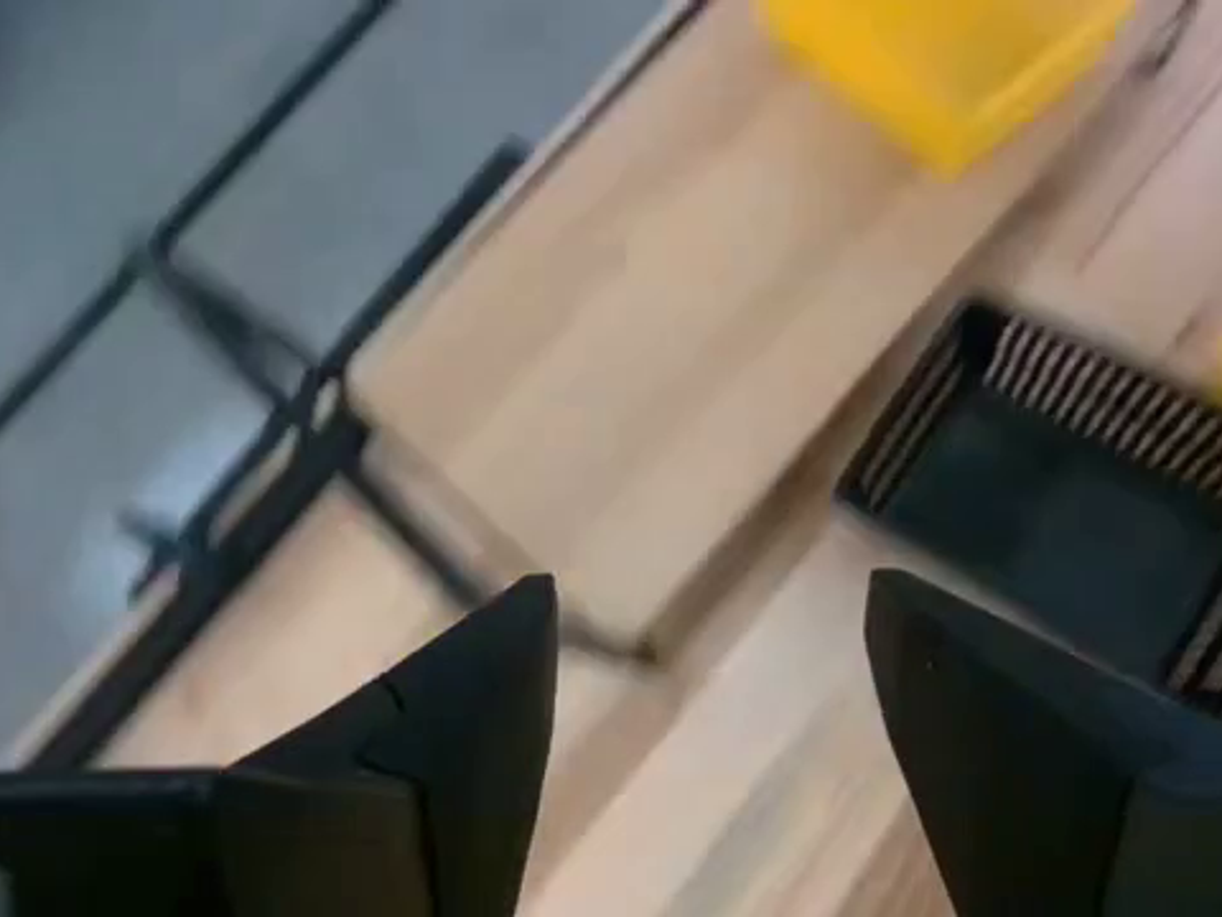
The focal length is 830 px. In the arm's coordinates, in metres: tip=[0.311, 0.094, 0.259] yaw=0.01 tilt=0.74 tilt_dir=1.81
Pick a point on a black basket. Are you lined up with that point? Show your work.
Black basket: pixel (1111, 497)
Spot straight below the gripper: (790, 732)
Offset right in the image ≈ 0.146 m
Offset up in the image ≈ 0.095 m
Image right, in the arm's axes = (cos(yaw), sin(yaw)) = (cos(0.01), sin(0.01)) = (1.000, 0.010)
Image up, in the arm's axes = (-sin(yaw), cos(yaw)) = (-0.010, 1.000)
Move = offset right × image right + offset up × image up = 0.146 × (1.000, 0.010) + 0.095 × (-0.010, 1.000) = (0.145, 0.096) m
New position = tip + move = (0.311, 0.094) + (0.145, 0.096) = (0.456, 0.190) m
Length of the move = √(0.145² + 0.096²) = 0.174 m
Lined up (within 0.02 m)? 0.174 ≥ 0.02, so no
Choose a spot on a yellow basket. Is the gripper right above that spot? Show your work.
Yellow basket: pixel (950, 67)
Spot straight below the gripper: (790, 732)
Offset right in the image ≈ 0.102 m
Offset up in the image ≈ 0.303 m
Image right, in the arm's axes = (cos(yaw), sin(yaw)) = (cos(0.01), sin(0.01)) = (1.000, 0.010)
Image up, in the arm's axes = (-sin(yaw), cos(yaw)) = (-0.010, 1.000)
Move = offset right × image right + offset up × image up = 0.102 × (1.000, 0.010) + 0.303 × (-0.010, 1.000) = (0.099, 0.304) m
New position = tip + move = (0.311, 0.094) + (0.099, 0.304) = (0.410, 0.398) m
Length of the move = √(0.099² + 0.304²) = 0.320 m
Lined up (within 0.02 m)? 0.320 ≥ 0.02, so no
